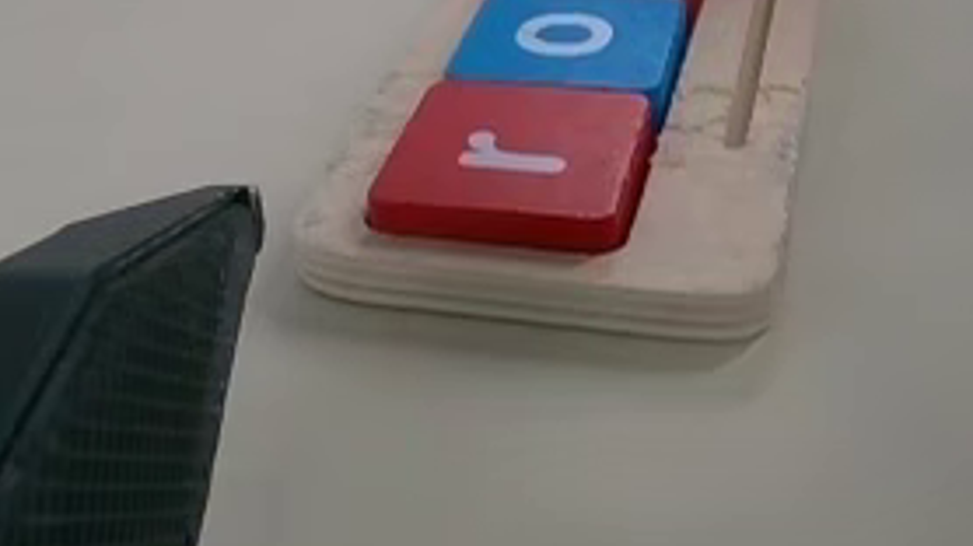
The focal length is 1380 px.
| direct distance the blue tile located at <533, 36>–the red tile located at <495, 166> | 3.3 centimetres |
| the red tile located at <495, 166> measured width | 3.0 centimetres |
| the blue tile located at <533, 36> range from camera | 19.0 centimetres |
